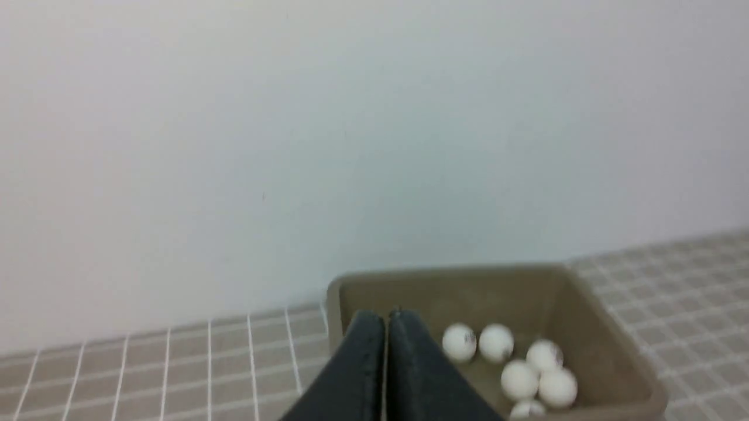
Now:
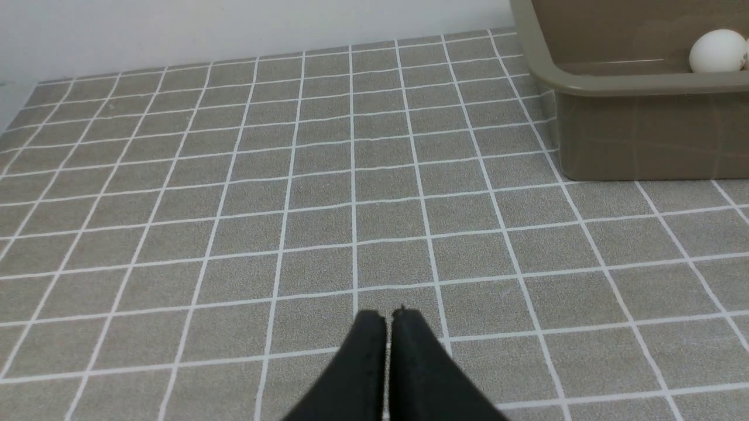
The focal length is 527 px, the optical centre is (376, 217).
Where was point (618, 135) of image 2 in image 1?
out of view
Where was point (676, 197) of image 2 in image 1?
out of view
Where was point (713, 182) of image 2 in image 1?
out of view
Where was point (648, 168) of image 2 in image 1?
out of view
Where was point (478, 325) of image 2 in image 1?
out of view
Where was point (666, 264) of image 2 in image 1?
out of view
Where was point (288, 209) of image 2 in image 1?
out of view
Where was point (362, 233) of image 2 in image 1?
out of view
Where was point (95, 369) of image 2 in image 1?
out of view
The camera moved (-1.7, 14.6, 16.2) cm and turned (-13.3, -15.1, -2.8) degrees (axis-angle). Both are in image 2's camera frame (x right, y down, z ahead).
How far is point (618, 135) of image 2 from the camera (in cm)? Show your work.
Match in image 1: out of view, so can't triangulate
Depth by eye ≈ 32.1 cm
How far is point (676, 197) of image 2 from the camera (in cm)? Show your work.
Match in image 1: out of view, so can't triangulate
Depth by eye ≈ 34.1 cm
